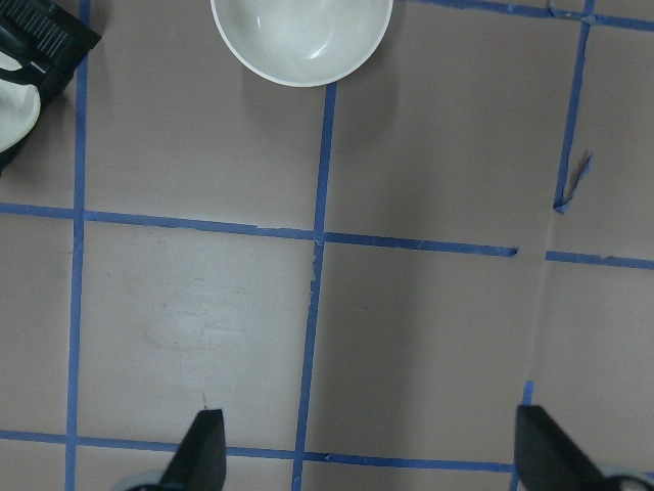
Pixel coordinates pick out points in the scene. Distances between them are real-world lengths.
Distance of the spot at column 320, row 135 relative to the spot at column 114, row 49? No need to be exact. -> ~8 in
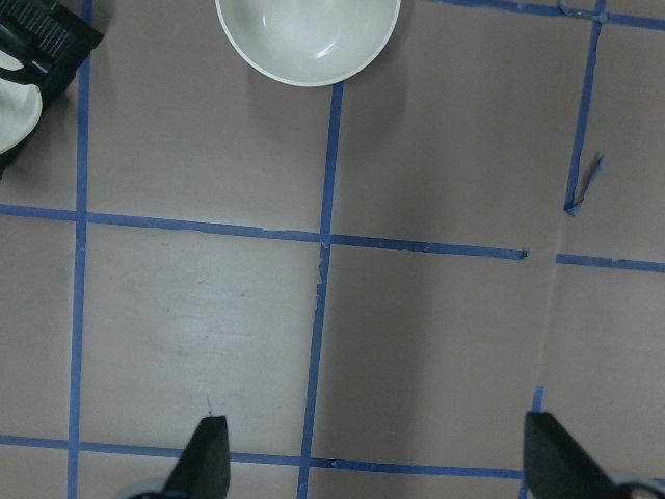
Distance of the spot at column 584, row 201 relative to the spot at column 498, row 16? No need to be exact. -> ~8 in
